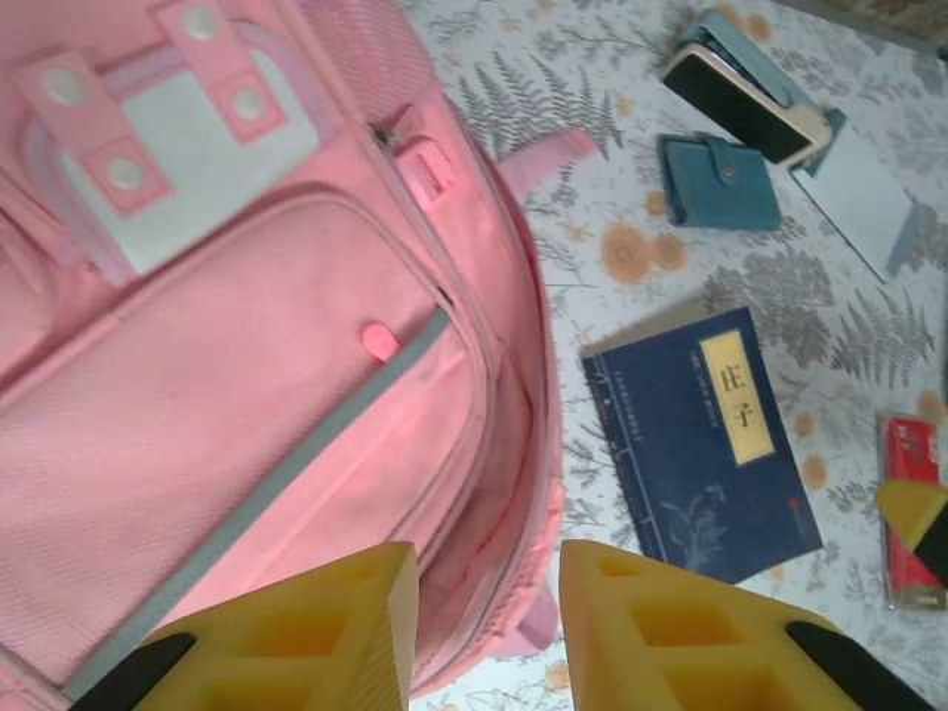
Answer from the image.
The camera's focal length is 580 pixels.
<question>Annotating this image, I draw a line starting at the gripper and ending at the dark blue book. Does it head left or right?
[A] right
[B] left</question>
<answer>A</answer>
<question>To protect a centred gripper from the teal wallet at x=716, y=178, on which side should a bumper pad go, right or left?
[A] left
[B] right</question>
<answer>B</answer>
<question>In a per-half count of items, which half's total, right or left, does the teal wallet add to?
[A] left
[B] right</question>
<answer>B</answer>
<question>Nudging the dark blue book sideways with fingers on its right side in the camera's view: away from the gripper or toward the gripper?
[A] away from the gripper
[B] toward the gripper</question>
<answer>B</answer>
